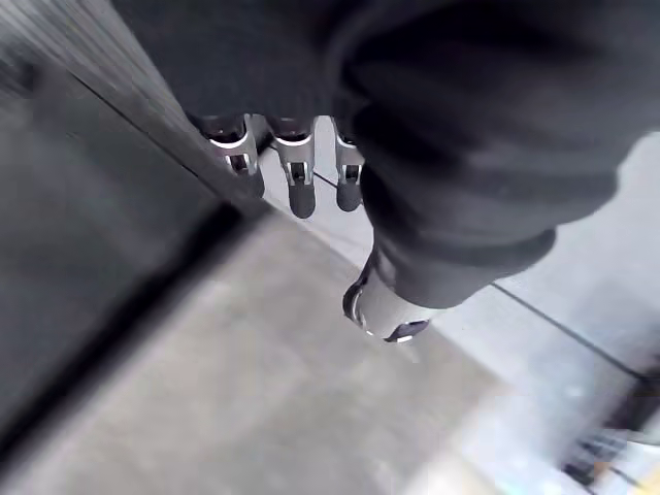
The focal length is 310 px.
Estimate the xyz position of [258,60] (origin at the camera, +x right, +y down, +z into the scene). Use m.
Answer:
(-0.016, -0.039, 0.061)

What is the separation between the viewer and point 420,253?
7.0 cm

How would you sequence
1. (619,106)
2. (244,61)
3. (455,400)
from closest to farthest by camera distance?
(619,106) → (244,61) → (455,400)

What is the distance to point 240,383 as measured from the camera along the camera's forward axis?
0.135 meters

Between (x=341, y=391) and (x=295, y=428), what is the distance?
23 millimetres

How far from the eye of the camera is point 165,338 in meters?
0.153

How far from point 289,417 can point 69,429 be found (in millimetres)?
114

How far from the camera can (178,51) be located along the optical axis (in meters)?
0.060

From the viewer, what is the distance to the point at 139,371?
150 mm

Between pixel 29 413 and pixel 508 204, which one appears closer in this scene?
pixel 508 204

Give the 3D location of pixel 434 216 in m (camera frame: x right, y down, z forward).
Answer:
(0.019, -0.008, 0.061)

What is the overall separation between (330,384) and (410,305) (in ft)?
0.188

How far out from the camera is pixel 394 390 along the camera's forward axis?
0.403 feet

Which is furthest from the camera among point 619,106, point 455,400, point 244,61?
point 455,400

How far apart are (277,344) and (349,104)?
0.345 feet

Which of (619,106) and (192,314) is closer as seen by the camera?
(619,106)

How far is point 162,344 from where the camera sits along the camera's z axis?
15.2 centimetres

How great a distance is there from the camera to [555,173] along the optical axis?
50 millimetres

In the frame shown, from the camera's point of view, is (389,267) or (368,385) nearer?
(389,267)

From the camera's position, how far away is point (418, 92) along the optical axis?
50mm

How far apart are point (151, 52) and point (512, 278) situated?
1.941 ft

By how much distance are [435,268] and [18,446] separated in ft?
0.731

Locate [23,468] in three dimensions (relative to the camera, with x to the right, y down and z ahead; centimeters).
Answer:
(-15.5, 10.2, 14.6)
